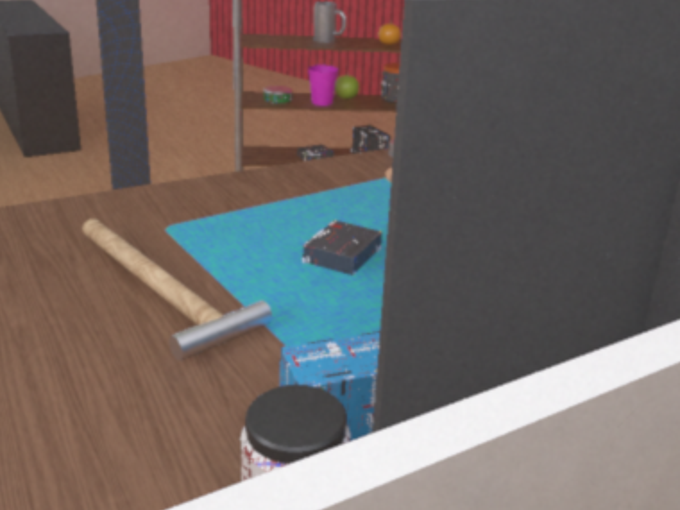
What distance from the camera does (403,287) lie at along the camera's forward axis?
44.5 cm

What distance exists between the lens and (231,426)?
2.251 ft

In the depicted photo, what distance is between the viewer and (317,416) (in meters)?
0.53

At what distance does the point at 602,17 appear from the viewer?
42.8 cm

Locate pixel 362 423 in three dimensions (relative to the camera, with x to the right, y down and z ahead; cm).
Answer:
(1.9, 14.2, 64.7)

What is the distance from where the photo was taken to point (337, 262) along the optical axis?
0.94 meters

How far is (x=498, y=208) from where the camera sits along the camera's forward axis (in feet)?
1.49

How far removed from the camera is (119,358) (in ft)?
2.53

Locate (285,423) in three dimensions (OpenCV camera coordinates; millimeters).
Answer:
(-37, 115, 524)

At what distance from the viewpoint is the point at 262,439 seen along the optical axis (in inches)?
20.05

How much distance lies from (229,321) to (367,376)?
21.9 centimetres

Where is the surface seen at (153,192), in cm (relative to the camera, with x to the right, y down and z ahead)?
(-28.6, -9.6, 115.0)

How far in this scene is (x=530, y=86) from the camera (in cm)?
42.5

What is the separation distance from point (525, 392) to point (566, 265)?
256 millimetres
